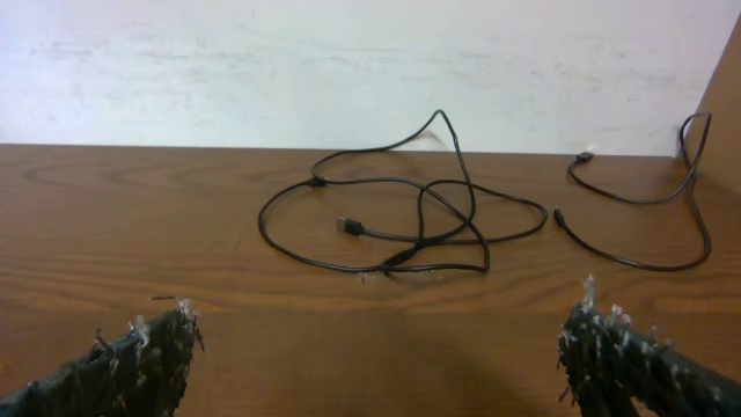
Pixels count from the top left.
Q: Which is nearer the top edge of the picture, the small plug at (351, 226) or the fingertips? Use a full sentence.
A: The small plug at (351, 226) is closer to the top edge than the fingertips.
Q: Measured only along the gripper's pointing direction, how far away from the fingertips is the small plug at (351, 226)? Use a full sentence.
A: Ignoring sideways offset, the small plug at (351, 226) is ahead of the fingertips along the gripper's axis by 11.8 inches.
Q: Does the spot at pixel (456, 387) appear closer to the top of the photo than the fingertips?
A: No.
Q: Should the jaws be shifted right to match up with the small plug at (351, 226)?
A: no
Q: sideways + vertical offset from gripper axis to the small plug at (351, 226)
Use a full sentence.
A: The alignment correction needed for the small plug at (351, 226) in the tool frame is 0.8 inches left and 4.8 inches down.
